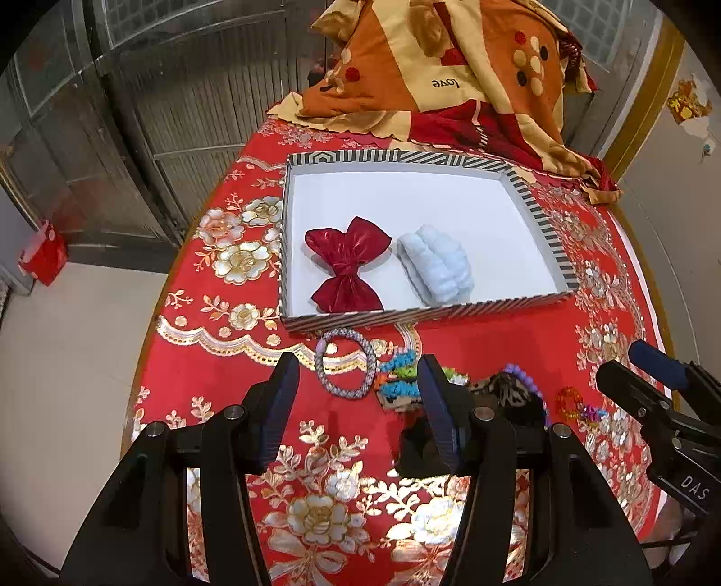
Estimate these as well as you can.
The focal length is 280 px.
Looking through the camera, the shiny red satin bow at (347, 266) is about 255 mm away.
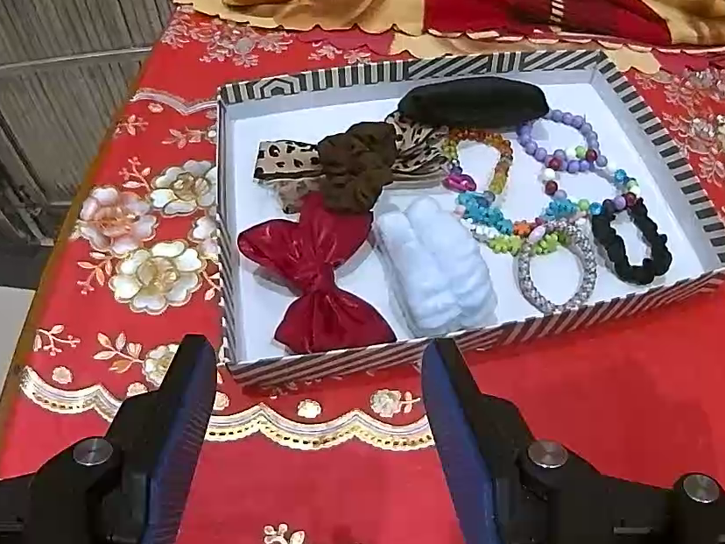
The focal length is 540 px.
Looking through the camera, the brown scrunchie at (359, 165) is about 331 mm away.
